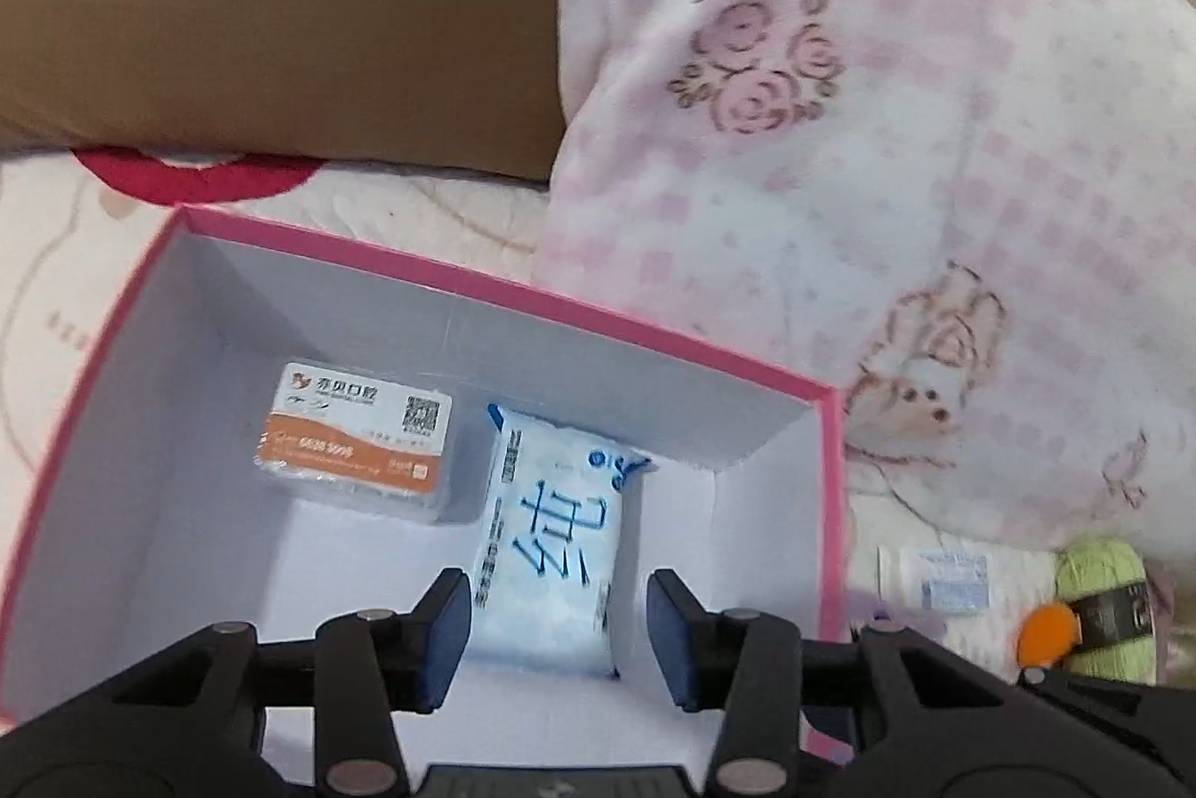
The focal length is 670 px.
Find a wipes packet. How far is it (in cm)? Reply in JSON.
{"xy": [556, 565], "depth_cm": 29.0}
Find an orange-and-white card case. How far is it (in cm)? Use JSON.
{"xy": [365, 454], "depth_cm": 28.0}
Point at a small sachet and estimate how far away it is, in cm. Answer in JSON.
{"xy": [935, 584], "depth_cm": 34.9}
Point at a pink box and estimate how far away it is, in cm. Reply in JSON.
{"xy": [507, 293], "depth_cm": 25.1}
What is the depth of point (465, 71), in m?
0.31
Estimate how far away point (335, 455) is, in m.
0.28
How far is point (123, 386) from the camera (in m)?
0.22
